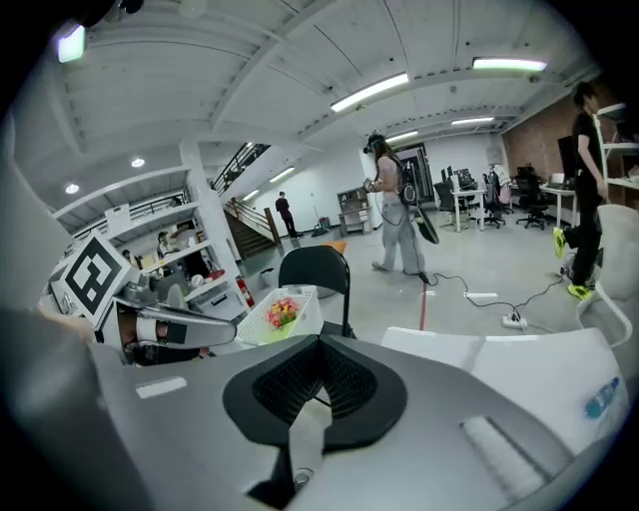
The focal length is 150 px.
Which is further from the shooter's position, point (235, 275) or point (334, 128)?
point (334, 128)

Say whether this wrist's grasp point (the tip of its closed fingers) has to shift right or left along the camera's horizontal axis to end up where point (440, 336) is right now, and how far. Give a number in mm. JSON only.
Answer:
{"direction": "right", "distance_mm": 439}

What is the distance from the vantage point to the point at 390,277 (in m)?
1.684

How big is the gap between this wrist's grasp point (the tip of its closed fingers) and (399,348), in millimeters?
516

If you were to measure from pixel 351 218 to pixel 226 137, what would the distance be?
3530 mm

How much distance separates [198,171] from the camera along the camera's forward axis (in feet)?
4.851

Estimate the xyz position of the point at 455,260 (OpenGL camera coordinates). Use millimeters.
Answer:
(1697, -3, -1513)

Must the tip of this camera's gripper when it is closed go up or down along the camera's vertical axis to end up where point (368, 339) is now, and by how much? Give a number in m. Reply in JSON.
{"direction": "down", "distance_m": 0.528}

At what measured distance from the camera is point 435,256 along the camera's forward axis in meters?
1.762

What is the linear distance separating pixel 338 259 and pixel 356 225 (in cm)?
390.1

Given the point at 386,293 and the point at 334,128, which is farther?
the point at 334,128

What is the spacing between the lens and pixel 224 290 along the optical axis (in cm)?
144.4

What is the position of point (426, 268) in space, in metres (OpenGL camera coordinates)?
(1.285, -0.099, -1.594)

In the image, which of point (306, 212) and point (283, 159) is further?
point (306, 212)

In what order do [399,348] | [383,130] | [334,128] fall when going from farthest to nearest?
[383,130], [334,128], [399,348]

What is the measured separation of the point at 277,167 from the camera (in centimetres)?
460.0

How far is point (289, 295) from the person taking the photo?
75.4cm

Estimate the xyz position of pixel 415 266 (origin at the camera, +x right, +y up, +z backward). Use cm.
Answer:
(106.1, -6.9, -150.7)

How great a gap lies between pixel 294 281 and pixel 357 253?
2221mm

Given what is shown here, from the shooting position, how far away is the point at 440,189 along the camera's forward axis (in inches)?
94.11

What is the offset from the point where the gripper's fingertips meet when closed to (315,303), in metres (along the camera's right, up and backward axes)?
(-0.014, -0.136, -0.539)

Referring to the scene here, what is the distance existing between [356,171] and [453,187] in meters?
2.457

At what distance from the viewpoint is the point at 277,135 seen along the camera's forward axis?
254.6cm

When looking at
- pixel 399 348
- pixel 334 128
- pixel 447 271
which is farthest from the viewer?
pixel 334 128

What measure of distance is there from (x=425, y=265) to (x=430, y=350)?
159.4cm

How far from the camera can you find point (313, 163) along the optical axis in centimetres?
429.5

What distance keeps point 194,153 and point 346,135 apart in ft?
12.330
